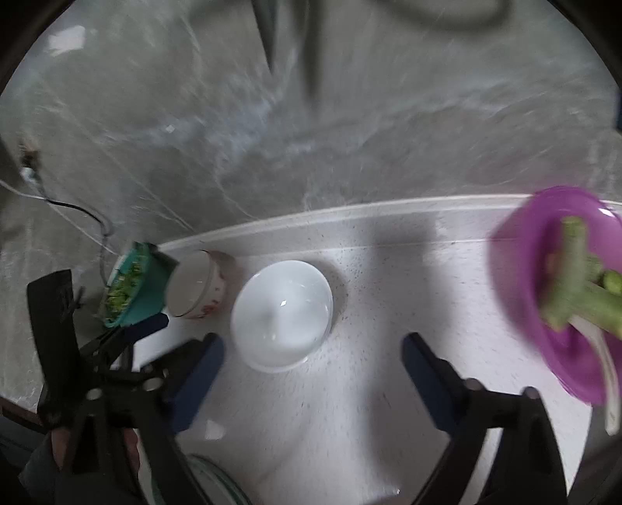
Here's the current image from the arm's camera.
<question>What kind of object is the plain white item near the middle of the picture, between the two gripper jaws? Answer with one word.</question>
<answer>Bowl</answer>
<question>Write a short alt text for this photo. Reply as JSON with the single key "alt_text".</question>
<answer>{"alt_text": "A gripper's view of bowls and containers on a white surface against a grey marbled wall"}</answer>
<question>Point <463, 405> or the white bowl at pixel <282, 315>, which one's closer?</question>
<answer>point <463, 405></answer>
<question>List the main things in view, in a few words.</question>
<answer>White bowl, red-patterned white bowl, teal container, purple container with green items, cable, gripper jaws</answer>
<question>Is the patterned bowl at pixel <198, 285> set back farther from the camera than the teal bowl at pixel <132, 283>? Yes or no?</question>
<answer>no</answer>
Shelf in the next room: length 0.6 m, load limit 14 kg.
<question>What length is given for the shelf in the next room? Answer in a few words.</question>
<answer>0.6 m</answer>
